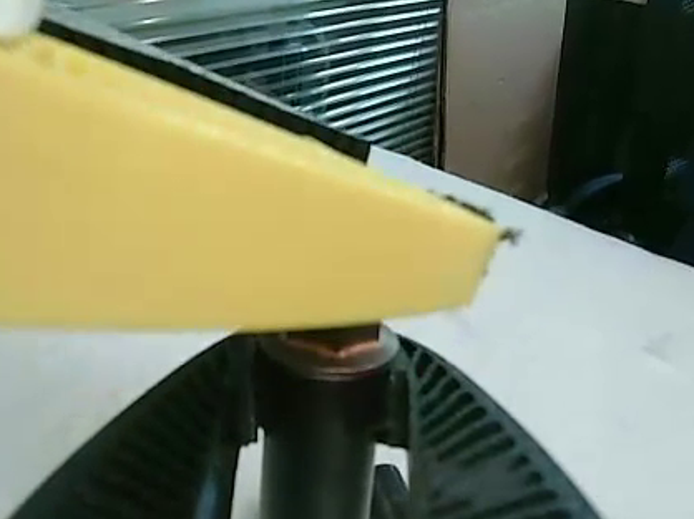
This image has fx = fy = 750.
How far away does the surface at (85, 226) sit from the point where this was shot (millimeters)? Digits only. 71
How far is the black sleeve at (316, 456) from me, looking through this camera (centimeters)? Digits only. 12.3
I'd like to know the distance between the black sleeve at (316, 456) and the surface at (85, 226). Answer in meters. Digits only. 0.066
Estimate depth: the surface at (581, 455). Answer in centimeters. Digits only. 30.9
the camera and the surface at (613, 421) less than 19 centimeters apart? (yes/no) No
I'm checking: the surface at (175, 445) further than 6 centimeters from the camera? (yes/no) Yes
